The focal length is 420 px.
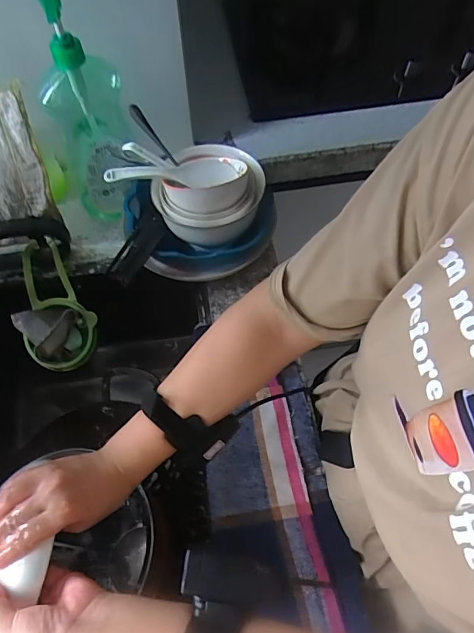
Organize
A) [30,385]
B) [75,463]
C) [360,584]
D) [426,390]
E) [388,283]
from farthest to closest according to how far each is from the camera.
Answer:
[30,385] → [360,584] → [75,463] → [388,283] → [426,390]

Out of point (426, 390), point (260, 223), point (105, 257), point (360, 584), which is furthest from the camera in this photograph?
point (105, 257)

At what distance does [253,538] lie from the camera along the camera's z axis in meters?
0.496

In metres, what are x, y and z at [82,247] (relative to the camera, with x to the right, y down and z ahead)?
(-0.239, -0.099, 0.666)

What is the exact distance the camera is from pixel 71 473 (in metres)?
0.347

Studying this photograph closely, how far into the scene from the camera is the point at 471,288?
22.4cm

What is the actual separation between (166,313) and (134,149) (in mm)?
278

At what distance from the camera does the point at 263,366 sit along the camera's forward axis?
1.200 ft

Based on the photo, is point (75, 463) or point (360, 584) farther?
point (360, 584)

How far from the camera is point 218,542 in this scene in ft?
1.648

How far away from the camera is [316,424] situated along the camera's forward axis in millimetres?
503

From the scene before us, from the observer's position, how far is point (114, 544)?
57.5 cm

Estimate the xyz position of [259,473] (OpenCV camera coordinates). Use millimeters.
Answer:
(26, 185, 472)

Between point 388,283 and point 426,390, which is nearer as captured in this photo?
point 426,390

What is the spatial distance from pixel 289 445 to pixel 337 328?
22.2cm

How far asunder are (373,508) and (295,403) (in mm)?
230

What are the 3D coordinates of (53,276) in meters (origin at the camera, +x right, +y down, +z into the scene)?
(-0.279, -0.055, 0.649)

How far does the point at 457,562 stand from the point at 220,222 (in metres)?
0.453

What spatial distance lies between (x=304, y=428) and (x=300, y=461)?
40 millimetres

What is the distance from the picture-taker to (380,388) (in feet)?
0.989

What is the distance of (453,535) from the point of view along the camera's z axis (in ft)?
0.689

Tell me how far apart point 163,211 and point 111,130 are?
0.538 feet

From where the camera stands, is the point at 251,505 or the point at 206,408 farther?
the point at 251,505
